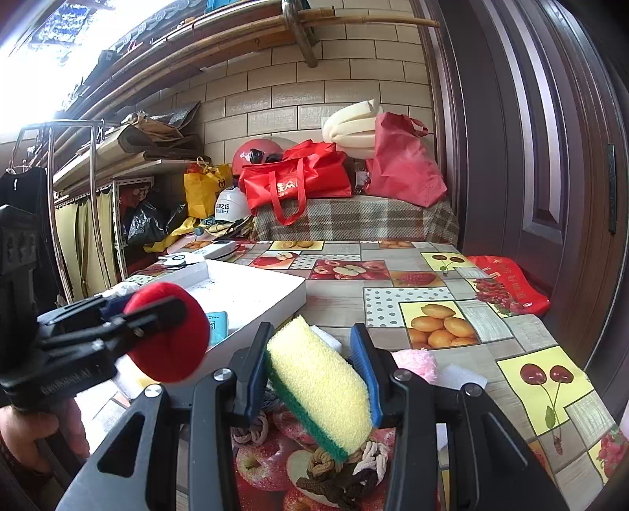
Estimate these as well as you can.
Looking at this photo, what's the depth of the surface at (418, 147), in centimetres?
approx. 69.9cm
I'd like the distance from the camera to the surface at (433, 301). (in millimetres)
approx. 359mm
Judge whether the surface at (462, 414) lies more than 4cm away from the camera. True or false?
true
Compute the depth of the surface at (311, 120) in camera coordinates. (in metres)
approx. 1.030m
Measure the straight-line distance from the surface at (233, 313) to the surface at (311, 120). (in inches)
approx. 40.9in
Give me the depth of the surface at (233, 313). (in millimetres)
approx. 354mm
